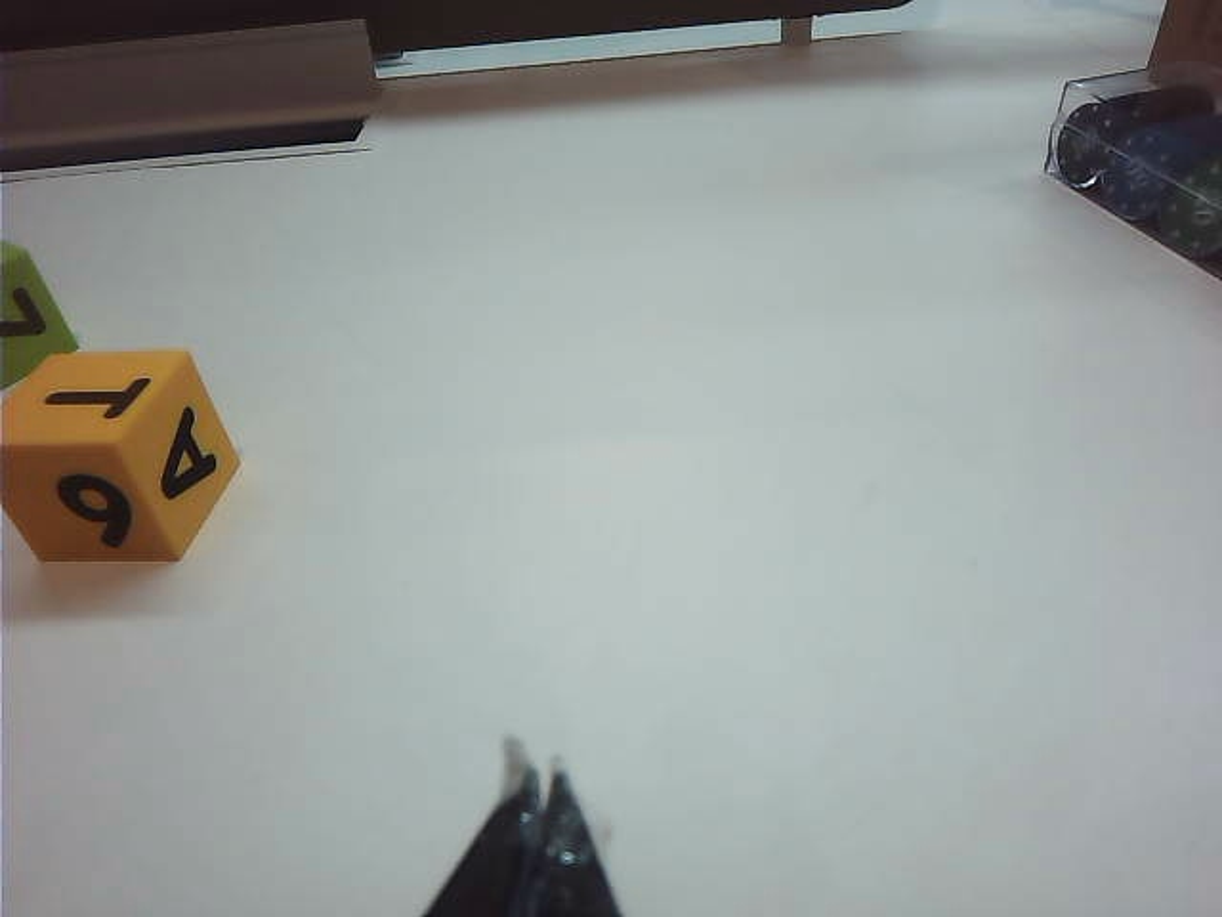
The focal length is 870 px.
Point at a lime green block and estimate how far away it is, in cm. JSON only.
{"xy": [35, 333], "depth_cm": 38.3}
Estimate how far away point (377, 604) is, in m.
0.266
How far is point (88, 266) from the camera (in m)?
0.469
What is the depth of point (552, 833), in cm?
20.4
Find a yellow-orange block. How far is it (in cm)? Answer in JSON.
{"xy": [121, 459], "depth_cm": 26.0}
